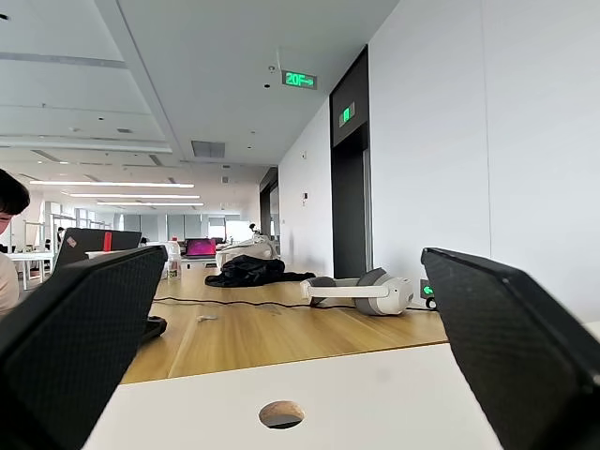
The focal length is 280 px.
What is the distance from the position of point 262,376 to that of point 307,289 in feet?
1.226

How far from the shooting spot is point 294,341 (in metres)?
0.551

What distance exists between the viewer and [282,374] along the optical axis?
402mm

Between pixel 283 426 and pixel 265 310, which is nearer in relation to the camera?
pixel 283 426

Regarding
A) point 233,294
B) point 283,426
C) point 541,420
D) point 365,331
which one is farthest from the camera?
point 233,294

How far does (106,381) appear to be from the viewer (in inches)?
2.53

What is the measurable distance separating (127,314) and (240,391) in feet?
1.114

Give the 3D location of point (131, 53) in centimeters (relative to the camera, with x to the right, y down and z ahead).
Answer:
(-136.7, -150.8, 229.4)

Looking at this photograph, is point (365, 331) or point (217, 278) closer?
point (365, 331)

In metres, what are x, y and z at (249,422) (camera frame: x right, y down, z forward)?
(-0.054, 0.195, 0.303)

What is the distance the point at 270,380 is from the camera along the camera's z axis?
38.7 cm

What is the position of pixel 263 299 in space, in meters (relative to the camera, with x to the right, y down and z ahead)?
(-0.119, 0.193, 0.916)

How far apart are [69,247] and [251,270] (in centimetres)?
74.3

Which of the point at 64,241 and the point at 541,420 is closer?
the point at 541,420

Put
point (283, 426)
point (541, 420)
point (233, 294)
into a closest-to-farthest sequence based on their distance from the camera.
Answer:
point (541, 420), point (283, 426), point (233, 294)

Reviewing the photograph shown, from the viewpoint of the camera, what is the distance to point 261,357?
48.7 centimetres

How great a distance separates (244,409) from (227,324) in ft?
1.165

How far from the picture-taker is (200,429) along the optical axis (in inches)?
11.60

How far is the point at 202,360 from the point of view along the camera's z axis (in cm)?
47.9

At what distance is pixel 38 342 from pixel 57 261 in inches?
29.92

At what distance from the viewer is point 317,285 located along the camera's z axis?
772 millimetres

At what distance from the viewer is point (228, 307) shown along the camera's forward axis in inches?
32.49

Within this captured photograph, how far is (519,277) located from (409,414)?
1.043 feet
